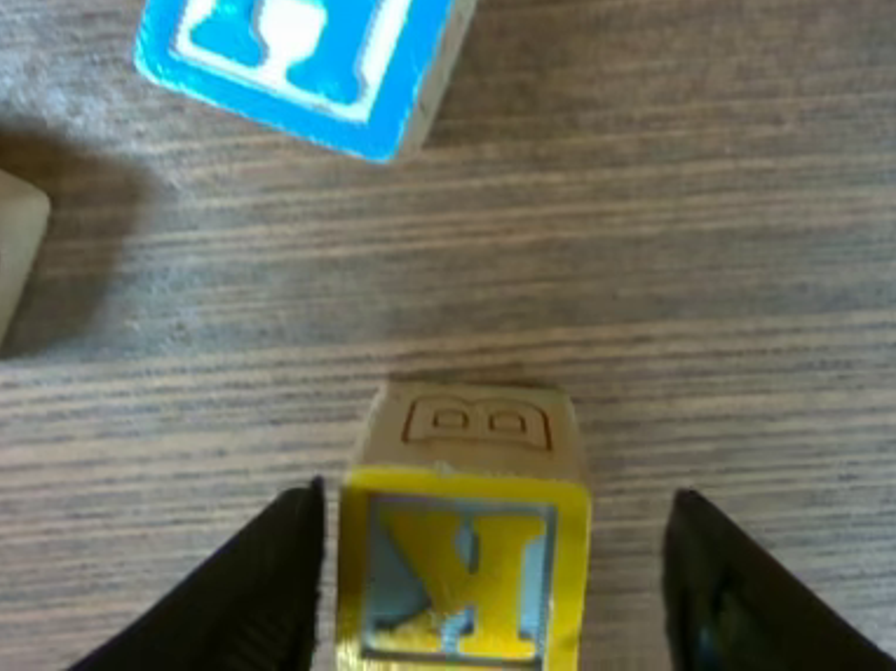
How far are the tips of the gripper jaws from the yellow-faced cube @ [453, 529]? 0.9 cm from the fingertips.
